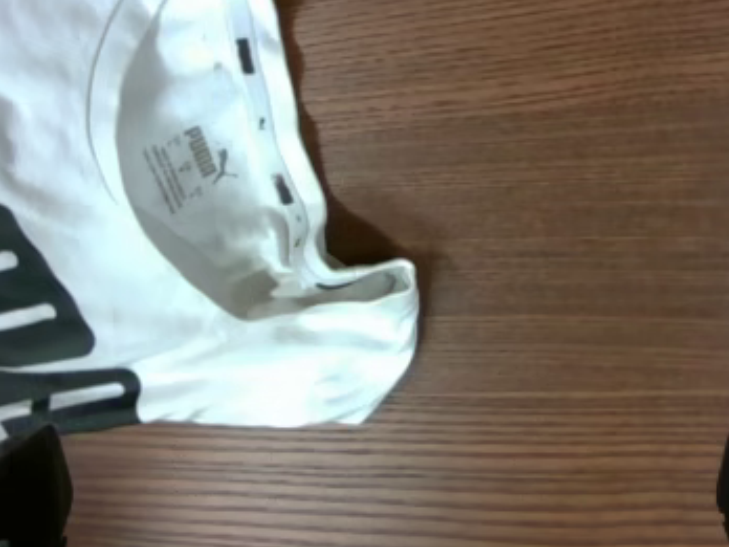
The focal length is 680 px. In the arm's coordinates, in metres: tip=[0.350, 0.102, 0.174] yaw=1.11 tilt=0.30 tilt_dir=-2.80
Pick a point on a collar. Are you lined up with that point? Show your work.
Collar: at (135, 22)
Going straight down, the gripper lands at: (510, 198)
Error right in the image: about -0.141 m
Error up in the image: about 0.067 m
Image right, in the arm's axes = (cos(yaw), sin(yaw)) = (cos(1.11), sin(1.11)) = (0.445, 0.896)
Image up, in the arm's axes = (-sin(yaw), cos(yaw)) = (-0.896, 0.445)
Move = error right * image right + error up * image up = -0.141 * (0.445, 0.896) + 0.067 * (-0.896, 0.445) = (-0.123, -0.097) m
Target = tip + move = (0.350, 0.102) + (-0.123, -0.097) = (0.227, 0.005) m
Distance to move = sqrt((-0.123)^2 + (-0.097)^2) = 0.157 m
Lined up (within 0.02 m)? 0.157 >= 0.02, so no
